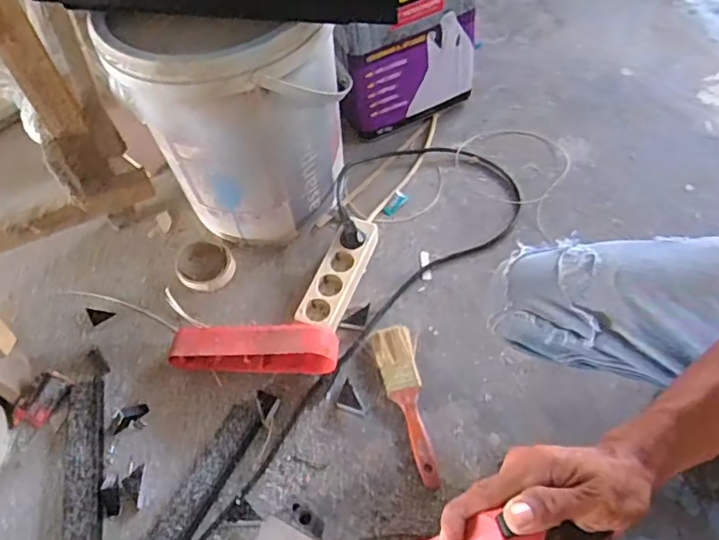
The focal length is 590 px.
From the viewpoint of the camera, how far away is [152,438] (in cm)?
78.5

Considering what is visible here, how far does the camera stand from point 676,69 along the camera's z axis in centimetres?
106.6

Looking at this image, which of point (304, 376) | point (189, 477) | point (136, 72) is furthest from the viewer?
point (304, 376)

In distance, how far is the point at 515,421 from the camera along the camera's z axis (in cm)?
77.3

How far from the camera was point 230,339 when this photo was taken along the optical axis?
798 millimetres

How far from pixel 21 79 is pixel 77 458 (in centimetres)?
49.3

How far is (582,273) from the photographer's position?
24.14 inches

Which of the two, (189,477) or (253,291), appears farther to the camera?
(253,291)

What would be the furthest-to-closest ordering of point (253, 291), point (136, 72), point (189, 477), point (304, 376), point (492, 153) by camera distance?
point (492, 153) > point (253, 291) > point (304, 376) > point (189, 477) > point (136, 72)

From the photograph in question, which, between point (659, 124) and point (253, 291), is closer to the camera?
point (253, 291)

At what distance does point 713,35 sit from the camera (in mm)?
1104

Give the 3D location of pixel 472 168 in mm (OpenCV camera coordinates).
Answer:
(189, -170, 997)

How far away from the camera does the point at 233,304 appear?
0.892 meters

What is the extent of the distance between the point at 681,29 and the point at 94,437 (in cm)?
121.4

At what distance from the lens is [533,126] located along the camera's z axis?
103.4cm

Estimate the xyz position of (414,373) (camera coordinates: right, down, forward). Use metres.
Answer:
(0.074, 0.139, 0.798)

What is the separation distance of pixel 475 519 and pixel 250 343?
0.465m

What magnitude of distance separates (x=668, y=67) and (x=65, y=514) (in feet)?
3.875

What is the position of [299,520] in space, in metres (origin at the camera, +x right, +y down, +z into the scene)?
(-0.068, 0.281, 0.663)

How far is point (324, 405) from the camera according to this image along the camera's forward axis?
2.613 ft

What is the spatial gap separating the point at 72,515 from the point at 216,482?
0.603 ft

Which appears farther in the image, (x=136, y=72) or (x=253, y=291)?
(x=253, y=291)

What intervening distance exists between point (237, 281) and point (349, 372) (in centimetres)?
23.5
